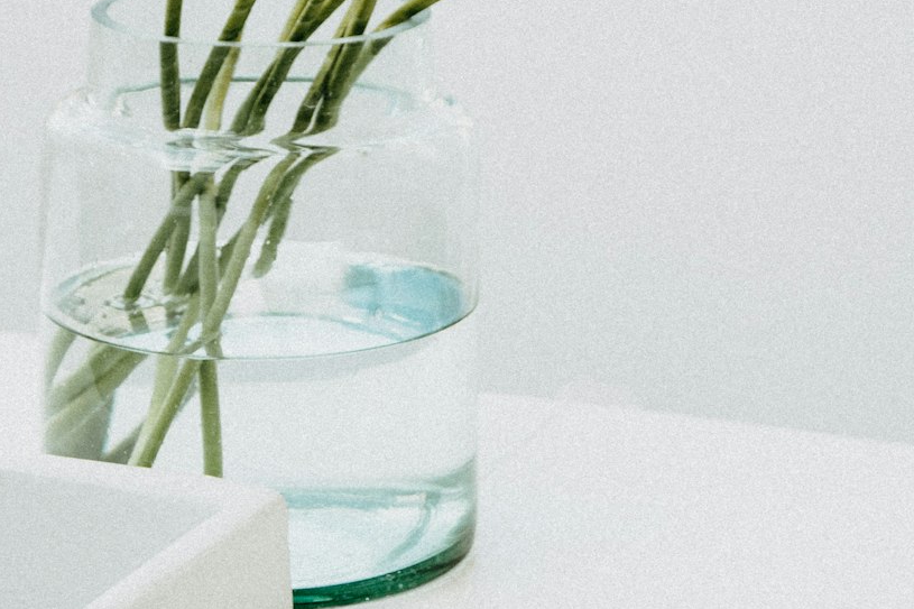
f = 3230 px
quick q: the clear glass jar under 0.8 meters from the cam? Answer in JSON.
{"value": false}
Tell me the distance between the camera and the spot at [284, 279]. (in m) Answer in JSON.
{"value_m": 1.31}
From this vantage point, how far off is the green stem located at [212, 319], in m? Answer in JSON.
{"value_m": 1.30}
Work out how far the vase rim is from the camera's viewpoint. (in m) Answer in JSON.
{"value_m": 1.34}
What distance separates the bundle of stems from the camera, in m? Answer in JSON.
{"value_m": 1.30}
